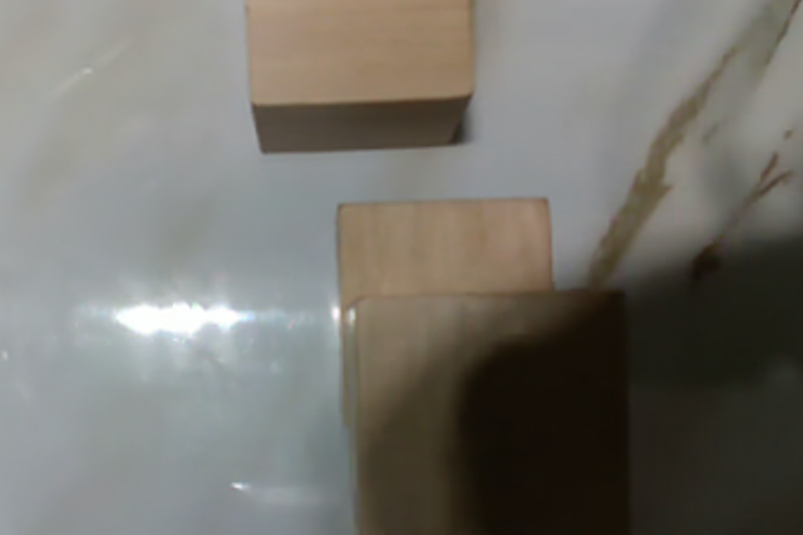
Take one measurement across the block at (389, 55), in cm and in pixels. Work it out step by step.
Actual span ≈ 5.0 cm
Opposite edges: (249, 55), (472, 55)
Span in the image = 472 - 249 = 223 px
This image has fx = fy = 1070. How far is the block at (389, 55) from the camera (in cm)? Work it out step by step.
Depth = focal length · actual span / span in the image = 1070 · 5.0 / 223 = 24.0 cm
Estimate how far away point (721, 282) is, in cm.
28.9
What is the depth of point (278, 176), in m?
0.29
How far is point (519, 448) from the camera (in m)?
0.20
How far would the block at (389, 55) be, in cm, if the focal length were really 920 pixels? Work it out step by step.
Depth = focal length · actual span / span in the image = 920 · 5.0 / 223 = 20.6 cm
